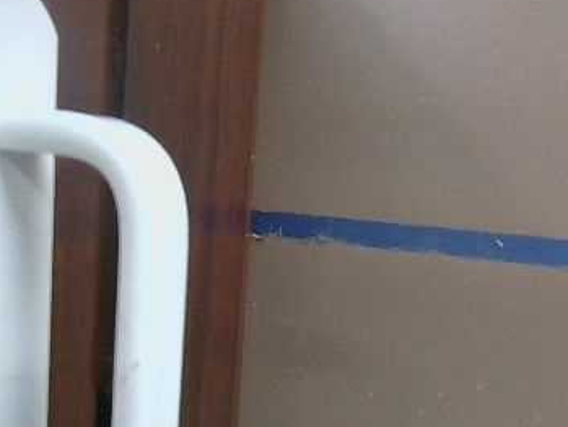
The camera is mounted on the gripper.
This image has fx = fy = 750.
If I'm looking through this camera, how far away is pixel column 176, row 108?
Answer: 0.208 m
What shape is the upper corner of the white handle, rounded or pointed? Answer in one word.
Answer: Rounded
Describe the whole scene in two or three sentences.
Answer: A white object with a handle is on the left, in front of reddish-brown wood. To the right is a plain grey-brown surface with a dark blue stripe running across it. The stripe has a rough, frayed lower edge.
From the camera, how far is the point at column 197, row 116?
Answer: 0.224 m
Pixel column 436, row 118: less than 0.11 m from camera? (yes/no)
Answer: No
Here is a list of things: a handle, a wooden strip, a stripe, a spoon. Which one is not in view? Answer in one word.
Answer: Spoon
